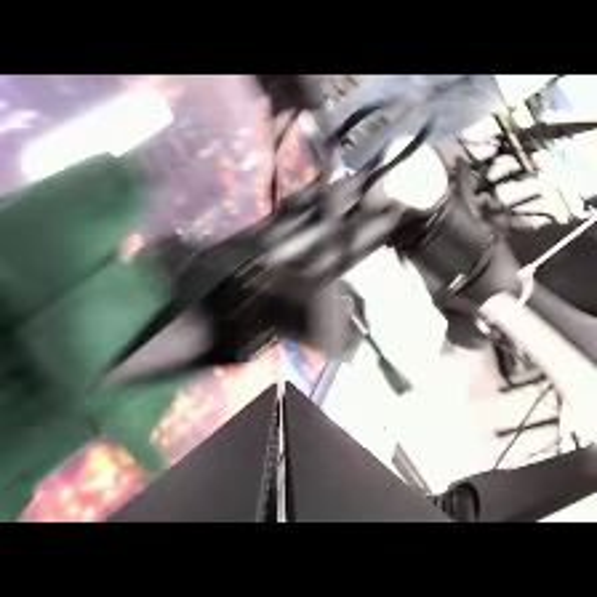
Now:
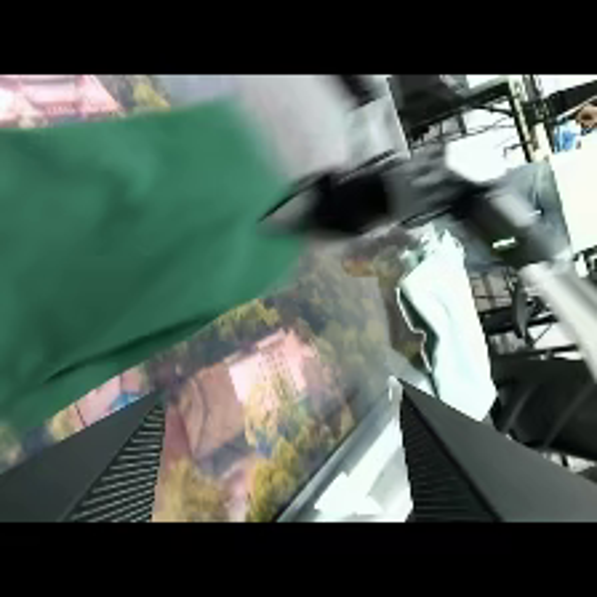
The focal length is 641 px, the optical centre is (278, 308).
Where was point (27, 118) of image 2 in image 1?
out of view
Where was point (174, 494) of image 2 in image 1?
out of view
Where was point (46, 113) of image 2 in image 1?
out of view
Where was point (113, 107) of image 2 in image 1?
out of view
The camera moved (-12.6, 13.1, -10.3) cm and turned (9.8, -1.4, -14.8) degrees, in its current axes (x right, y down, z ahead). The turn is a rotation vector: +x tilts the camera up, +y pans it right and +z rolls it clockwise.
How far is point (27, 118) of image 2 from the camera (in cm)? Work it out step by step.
Same point in image 1: out of view, so can't triangulate
Depth ≈ 47.6 cm
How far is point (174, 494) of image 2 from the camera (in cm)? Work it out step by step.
Same point in image 1: out of view, so can't triangulate
Depth ≈ 52.7 cm
